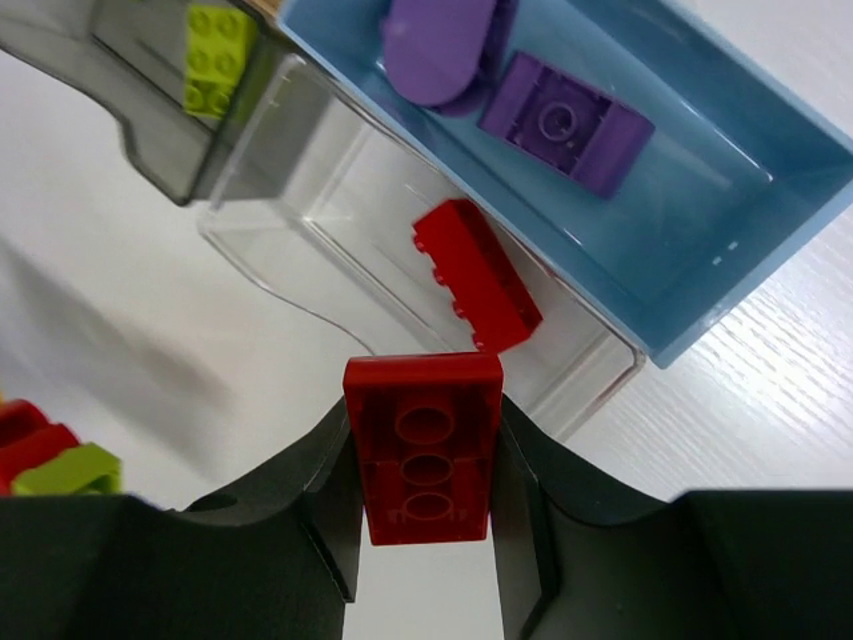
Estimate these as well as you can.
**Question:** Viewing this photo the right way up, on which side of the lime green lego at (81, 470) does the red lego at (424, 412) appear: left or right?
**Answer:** right

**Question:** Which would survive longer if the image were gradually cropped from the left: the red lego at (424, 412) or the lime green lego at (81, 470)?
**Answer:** the red lego

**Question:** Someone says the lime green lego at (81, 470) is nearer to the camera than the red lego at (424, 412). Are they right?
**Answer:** no

